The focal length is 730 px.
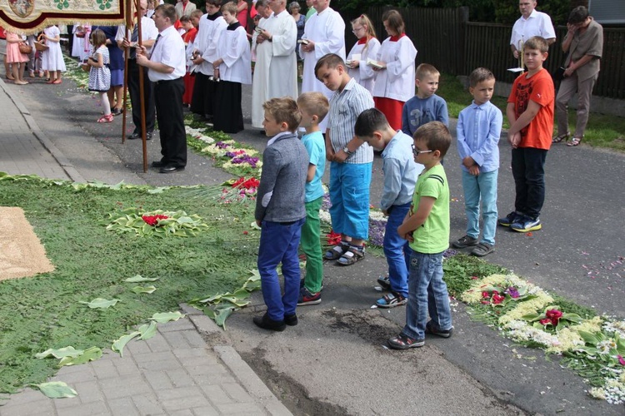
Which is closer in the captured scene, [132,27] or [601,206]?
[601,206]

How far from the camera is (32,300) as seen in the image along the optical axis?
535 centimetres

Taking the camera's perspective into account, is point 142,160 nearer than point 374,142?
No

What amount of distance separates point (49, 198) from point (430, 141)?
15.9ft

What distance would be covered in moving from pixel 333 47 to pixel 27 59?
385 inches

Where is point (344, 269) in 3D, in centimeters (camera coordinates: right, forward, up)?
(28, 639, -54)

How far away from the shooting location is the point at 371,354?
4906 mm

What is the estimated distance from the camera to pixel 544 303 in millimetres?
5531

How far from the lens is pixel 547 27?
1202cm

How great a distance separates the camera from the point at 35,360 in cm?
447

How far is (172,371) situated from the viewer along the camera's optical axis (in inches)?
175

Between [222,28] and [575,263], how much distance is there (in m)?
8.18

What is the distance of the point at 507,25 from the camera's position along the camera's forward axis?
55.5 feet

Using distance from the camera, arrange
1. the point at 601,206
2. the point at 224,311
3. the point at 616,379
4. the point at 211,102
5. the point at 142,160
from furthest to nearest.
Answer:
the point at 211,102
the point at 142,160
the point at 601,206
the point at 224,311
the point at 616,379

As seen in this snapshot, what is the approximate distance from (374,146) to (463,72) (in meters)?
13.7

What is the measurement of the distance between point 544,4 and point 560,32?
190 cm

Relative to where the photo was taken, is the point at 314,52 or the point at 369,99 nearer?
the point at 369,99

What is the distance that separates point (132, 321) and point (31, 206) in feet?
10.4

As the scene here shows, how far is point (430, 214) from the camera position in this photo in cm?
485

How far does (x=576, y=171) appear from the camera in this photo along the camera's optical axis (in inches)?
390

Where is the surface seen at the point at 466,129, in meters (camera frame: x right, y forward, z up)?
(1.46, 6.95, 0.75)

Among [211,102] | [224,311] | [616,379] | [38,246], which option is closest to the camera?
[616,379]

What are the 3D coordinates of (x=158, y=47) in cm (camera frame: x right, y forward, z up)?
(-196, 930, 206)
